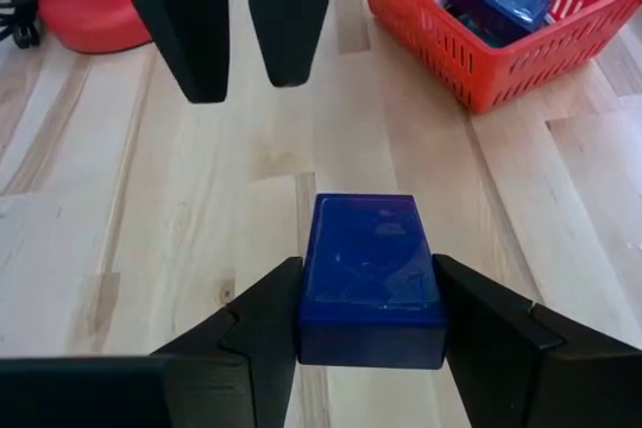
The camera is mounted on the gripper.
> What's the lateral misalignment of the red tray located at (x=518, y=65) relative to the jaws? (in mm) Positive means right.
80
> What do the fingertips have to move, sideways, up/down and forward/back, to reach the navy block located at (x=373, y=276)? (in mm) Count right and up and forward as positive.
(-2, 8, -13)
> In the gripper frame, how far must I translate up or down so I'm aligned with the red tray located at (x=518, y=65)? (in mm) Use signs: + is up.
56
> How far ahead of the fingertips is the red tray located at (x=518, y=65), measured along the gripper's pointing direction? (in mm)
111
